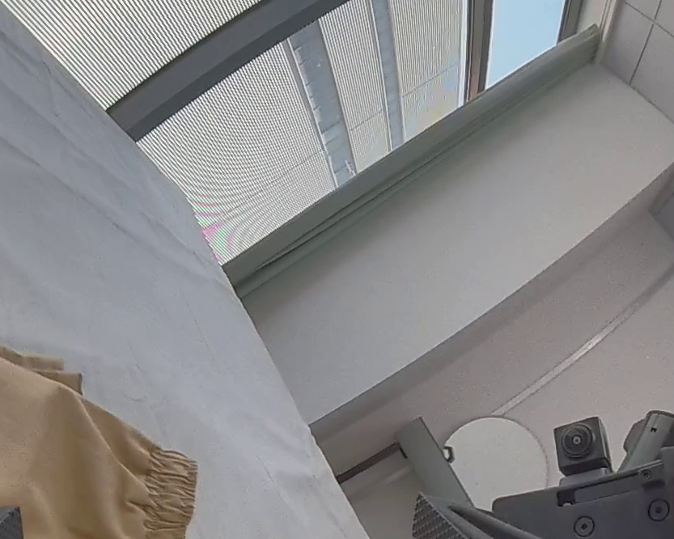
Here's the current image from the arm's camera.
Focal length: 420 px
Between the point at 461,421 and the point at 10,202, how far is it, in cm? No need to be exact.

About 264 cm.

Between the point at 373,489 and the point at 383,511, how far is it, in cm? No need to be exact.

About 15 cm.

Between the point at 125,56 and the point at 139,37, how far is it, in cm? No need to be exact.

About 7 cm.

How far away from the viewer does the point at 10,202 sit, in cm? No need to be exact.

About 30 cm.

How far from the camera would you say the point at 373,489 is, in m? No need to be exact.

About 2.44 m.

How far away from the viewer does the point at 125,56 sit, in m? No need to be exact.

About 1.11 m.

